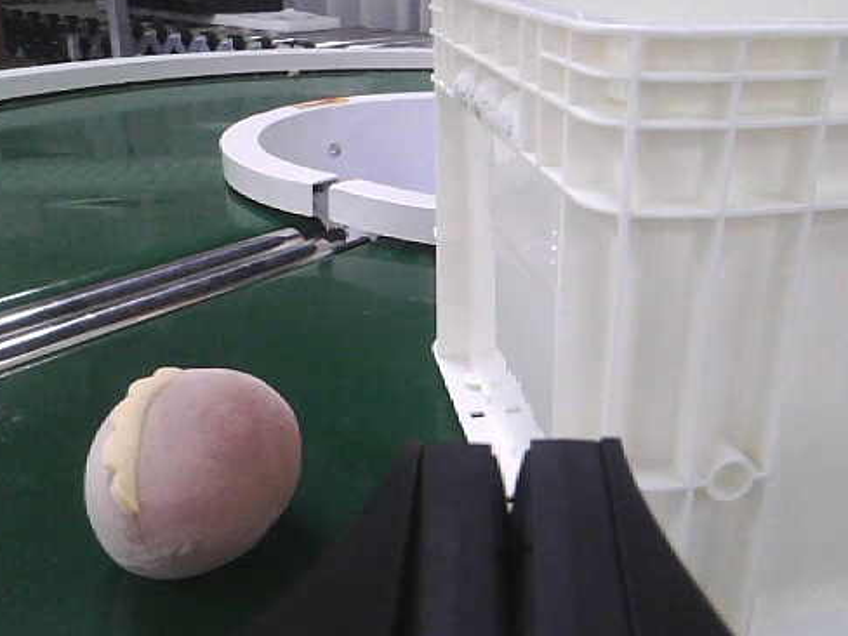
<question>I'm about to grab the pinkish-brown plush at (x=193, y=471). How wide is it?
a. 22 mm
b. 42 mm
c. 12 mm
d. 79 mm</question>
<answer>d.</answer>
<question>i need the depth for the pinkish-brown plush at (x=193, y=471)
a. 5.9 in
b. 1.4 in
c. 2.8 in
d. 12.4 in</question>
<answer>d.</answer>
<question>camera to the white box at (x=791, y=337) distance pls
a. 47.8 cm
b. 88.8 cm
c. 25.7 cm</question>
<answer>c.</answer>
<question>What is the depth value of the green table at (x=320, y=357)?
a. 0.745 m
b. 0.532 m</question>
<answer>b.</answer>
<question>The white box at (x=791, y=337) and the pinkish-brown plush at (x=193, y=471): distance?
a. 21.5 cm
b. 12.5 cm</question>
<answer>a.</answer>
